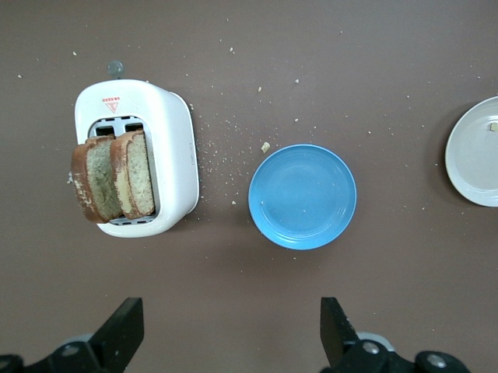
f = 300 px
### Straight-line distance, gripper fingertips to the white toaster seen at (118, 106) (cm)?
33.8 centimeters.

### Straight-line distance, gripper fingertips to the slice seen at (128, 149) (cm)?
25.3 centimeters.

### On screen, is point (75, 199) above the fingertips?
Yes.

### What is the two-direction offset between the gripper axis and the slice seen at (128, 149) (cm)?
Left: 13.3 centimeters, then up: 9.3 centimeters.

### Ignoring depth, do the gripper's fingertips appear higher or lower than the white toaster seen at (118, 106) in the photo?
Lower.

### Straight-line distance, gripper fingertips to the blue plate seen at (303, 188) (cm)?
42.4 centimeters.

